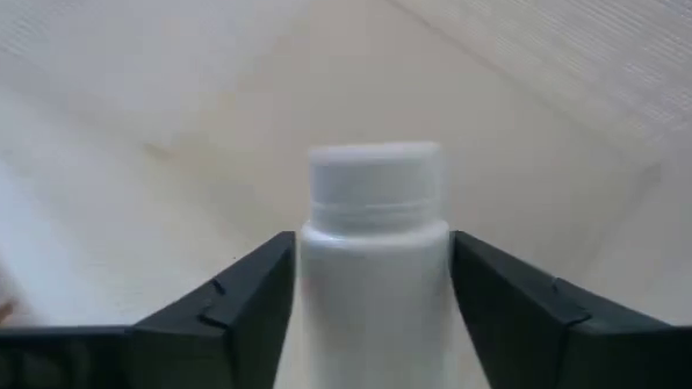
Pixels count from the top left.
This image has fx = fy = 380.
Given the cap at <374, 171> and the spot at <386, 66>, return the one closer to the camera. the cap at <374, 171>
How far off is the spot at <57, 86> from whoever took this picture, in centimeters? around 24.8 cm
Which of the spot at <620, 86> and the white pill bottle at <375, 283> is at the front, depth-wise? the white pill bottle at <375, 283>
